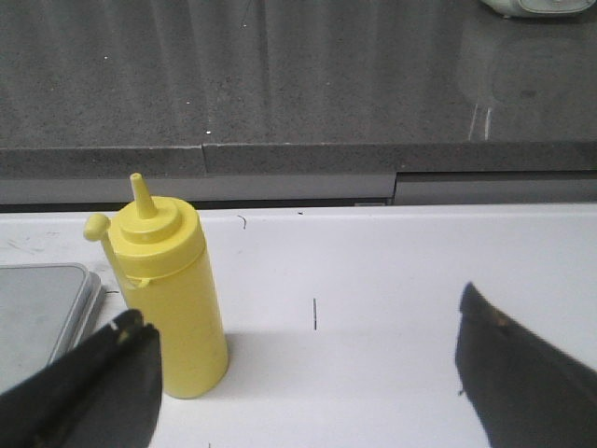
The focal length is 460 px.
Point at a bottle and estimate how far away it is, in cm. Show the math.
Position in the image: (154, 245)
Opposite edges: (127, 304), (209, 262)
Size in pixels = sqrt((209 - 127)^2 + (304 - 262)^2) = 92 px
True size: about 5.9 cm
Distance from the camera = focal length * true size / size in pixels = 460 * 5.9 / 92 = 29.5 cm
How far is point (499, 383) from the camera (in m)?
0.093
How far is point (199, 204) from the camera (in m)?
0.578
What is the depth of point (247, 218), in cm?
55.7
